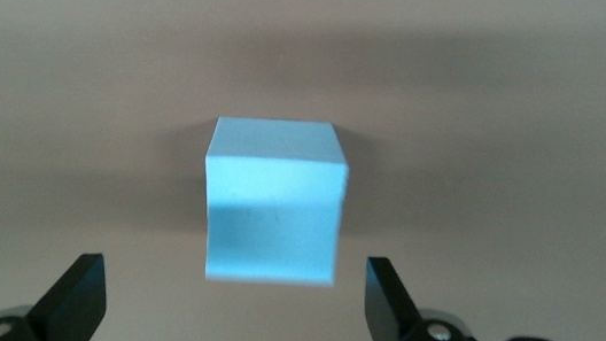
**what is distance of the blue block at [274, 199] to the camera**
Approximately 19.5 cm.

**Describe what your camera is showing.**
A light blue block sits on a plain greyish-beige surface, with the two black fingers of a gripper on either side at the bottom of the view.

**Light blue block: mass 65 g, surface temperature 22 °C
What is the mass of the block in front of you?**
65 g

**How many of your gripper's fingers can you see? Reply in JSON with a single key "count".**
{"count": 2}

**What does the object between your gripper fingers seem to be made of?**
Foam, by the look of it

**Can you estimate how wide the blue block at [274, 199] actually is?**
Close to 6.0 cm.

